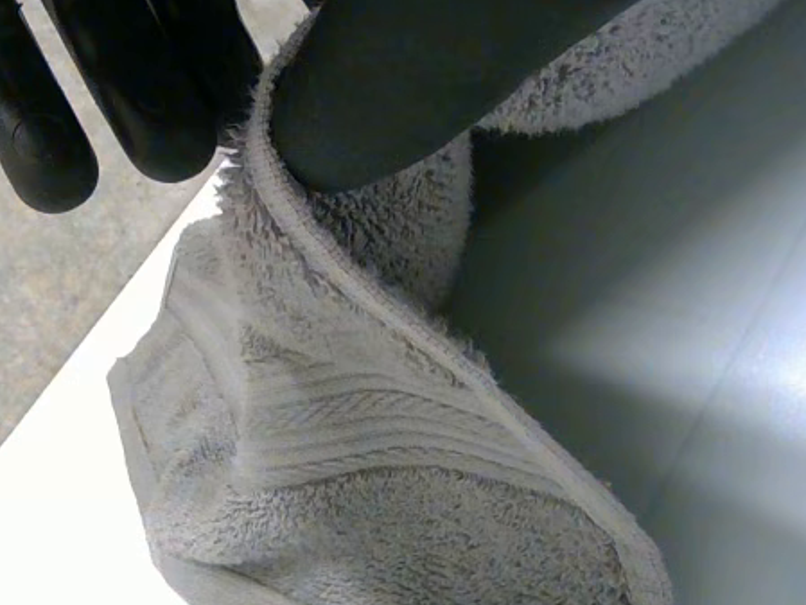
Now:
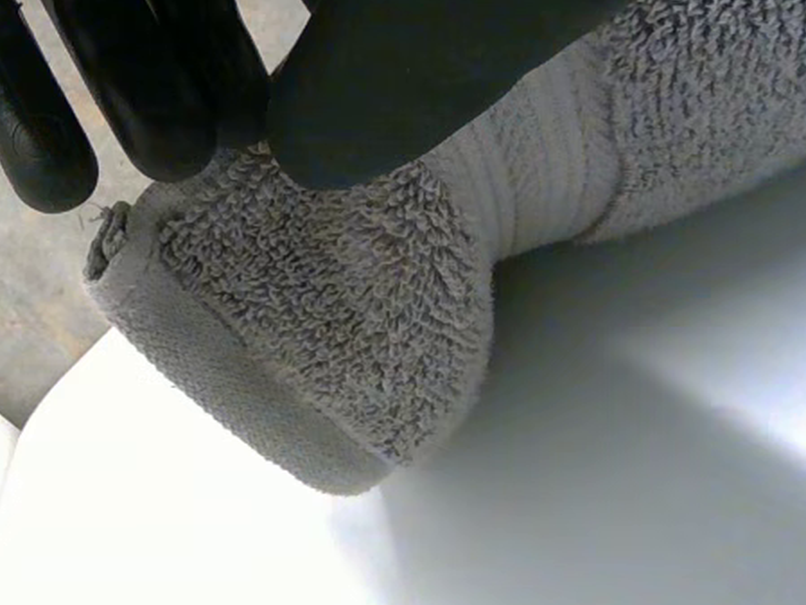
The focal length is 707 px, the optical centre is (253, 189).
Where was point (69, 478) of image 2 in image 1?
out of view
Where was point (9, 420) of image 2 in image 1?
out of view
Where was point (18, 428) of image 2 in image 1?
out of view
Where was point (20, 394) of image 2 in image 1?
out of view
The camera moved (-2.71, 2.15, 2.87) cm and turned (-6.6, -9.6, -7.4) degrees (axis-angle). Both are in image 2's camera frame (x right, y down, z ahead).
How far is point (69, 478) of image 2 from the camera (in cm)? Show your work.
In image 1: out of view, so can't triangulate
Depth ≈ 45.7 cm
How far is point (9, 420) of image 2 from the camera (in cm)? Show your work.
In image 1: out of view, so can't triangulate
Depth ≈ 64.5 cm
